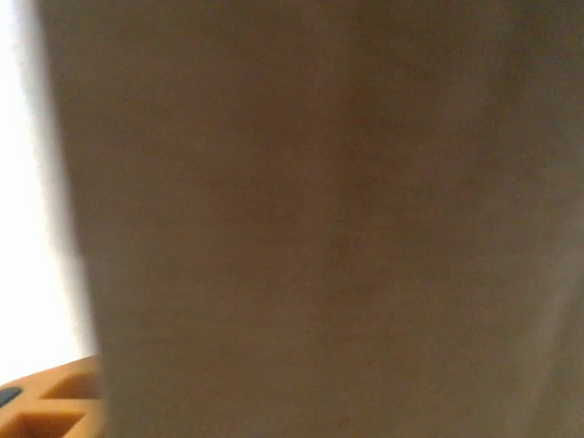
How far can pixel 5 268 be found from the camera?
9.3 cm

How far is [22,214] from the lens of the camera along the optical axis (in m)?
0.09

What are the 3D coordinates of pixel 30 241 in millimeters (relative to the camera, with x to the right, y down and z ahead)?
(-70, 6, 93)

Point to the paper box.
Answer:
(319, 228)

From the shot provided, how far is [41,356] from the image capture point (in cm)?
10.4

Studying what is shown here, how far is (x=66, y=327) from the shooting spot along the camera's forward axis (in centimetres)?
10.6

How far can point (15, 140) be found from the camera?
0.280 ft

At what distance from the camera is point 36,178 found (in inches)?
3.53

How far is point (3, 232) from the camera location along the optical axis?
0.09m

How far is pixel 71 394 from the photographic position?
6.6 cm
